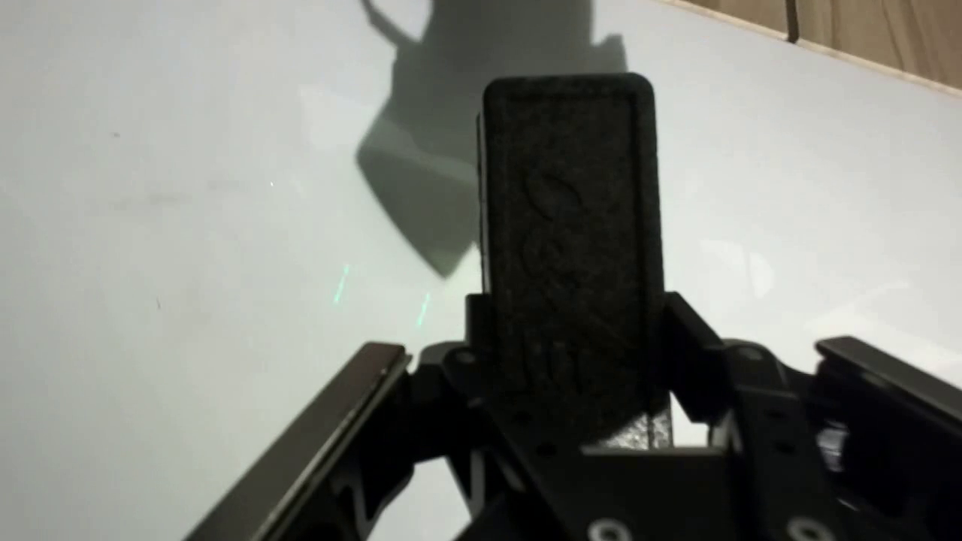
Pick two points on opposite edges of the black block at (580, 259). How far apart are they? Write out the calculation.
True size ≈ 4.9 cm
Edges: (482, 260), (662, 259)
Size in pixels = √((662 − 482)² + (260 − 259)²) = 180 px
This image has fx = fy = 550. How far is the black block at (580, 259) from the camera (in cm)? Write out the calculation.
Depth = focal length × true size ÷ size in pixels = 550 × 4.9 ÷ 180 = 15.0 cm
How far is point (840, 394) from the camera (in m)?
0.114
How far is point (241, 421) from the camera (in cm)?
26.4
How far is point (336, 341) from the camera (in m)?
0.286
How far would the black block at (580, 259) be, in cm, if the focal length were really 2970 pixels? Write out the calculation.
Depth = focal length × true size ÷ size in pixels = 2970 × 4.9 ÷ 180 = 80.9 cm
